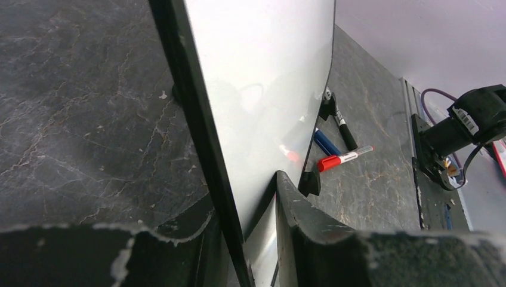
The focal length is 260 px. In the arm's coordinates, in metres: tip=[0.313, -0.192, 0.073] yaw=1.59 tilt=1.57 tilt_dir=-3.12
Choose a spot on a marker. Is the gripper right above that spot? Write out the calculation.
Marker: at (332, 161)
Going straight down, the gripper lands at: (253, 176)
Error right in the picture ≈ 0.139 m
Error up in the picture ≈ 0.099 m
Picture right, in the arm's axes = (cos(yaw), sin(yaw)) = (cos(1.59), sin(1.59)) = (-0.019, 1.000)
Picture up, in the arm's axes = (-sin(yaw), cos(yaw)) = (-1.000, -0.019)
Move = error right × picture right + error up × picture up = 0.139 × (-0.019, 1.000) + 0.099 × (-1.000, -0.019) = (-0.102, 0.137) m
New position = tip + move = (0.313, -0.192) + (-0.102, 0.137) = (0.211, -0.055) m
Distance to move = √((-0.102)² + 0.137²) = 0.171 m
Lined up (within 0.02 m)? 0.171 ≥ 0.02, so no
